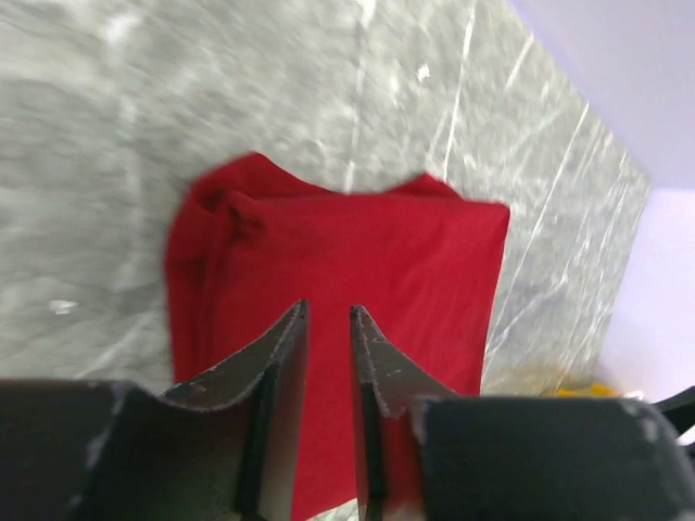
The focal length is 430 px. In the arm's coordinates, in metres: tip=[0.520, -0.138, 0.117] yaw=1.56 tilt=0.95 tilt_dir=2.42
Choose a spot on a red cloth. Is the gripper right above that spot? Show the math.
Red cloth: pixel (242, 212)
Spot straight below the gripper: (218, 270)
Gap right in the picture ≈ 0.013 m
Gap up in the picture ≈ 0.028 m
Picture right, in the arm's axes = (cos(yaw), sin(yaw)) = (cos(1.56), sin(1.56)) = (0.011, 1.000)
Picture up, in the arm's axes = (-sin(yaw), cos(yaw)) = (-1.000, 0.011)
Move = gap right * picture right + gap up * picture up = 0.013 * (0.011, 1.000) + 0.028 * (-1.000, 0.011) = (-0.028, 0.013) m
New position = tip + move = (0.520, -0.138) + (-0.028, 0.013) = (0.492, -0.125) m
Distance to move = sqrt((-0.028)^2 + 0.013^2) = 0.031 m
Lined up (within 0.02 m)? 0.031 >= 0.02, so no
